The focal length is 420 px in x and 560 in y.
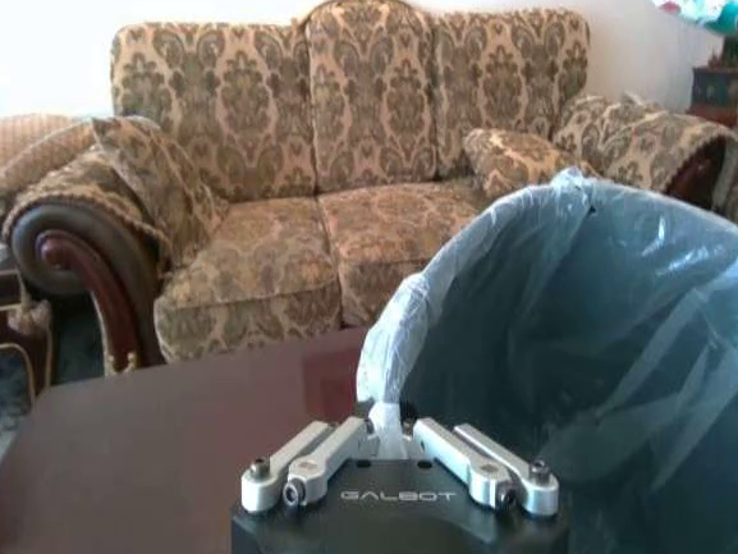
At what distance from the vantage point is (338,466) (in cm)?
14.6

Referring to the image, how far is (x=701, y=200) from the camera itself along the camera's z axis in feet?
5.051

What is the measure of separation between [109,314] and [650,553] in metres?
1.289

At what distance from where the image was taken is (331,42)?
66.60 inches

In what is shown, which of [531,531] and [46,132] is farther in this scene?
[46,132]

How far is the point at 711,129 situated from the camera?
140.5cm

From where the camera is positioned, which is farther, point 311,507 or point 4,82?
point 4,82

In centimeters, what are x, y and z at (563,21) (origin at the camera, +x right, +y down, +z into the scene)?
(87.5, -86.6, 187.3)

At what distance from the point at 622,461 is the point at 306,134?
1.616 m

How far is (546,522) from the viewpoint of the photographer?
0.390ft

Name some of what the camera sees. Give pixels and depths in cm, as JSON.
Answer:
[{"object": "trash bin", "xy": [614, 348], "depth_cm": 24.2}]

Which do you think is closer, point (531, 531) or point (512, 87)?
point (531, 531)

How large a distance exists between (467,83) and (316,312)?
1.084 m

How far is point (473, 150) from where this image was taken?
1730 millimetres

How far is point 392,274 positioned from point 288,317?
0.325 m

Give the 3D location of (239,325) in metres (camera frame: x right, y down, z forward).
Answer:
(-0.378, 0.105, 1.205)

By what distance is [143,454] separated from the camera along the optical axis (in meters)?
0.642

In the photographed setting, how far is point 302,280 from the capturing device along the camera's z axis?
1235mm
